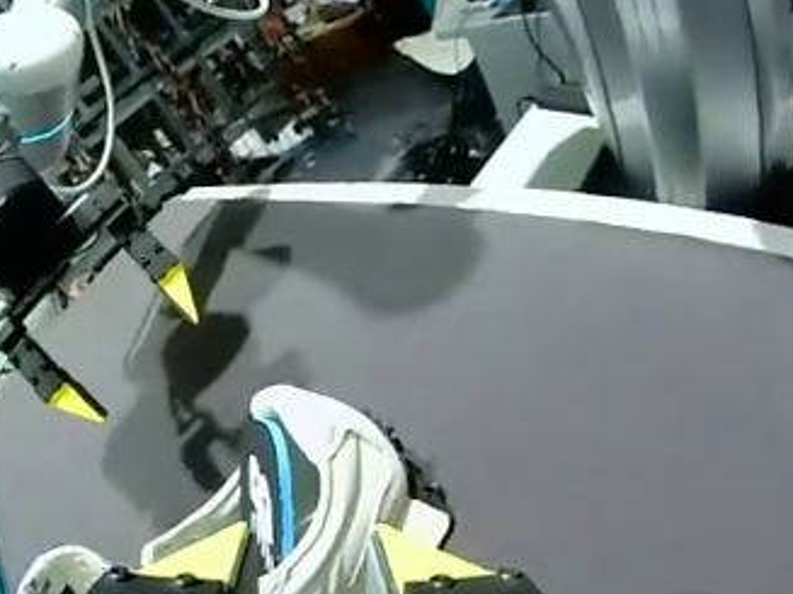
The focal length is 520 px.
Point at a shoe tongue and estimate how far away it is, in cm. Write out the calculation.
Position in the image: (282, 483)
Opposite edges: (273, 414), (288, 557)
Size in pixels = √((288 - 273)² + (557 - 414)²) = 144 px
True size ≈ 6.6 cm
Distance from the camera = focal length × true size / size in pixels = 520 × 6.6 / 144 = 23.8 cm
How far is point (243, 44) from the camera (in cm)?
240.6
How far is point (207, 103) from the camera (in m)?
2.361
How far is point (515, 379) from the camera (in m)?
0.325
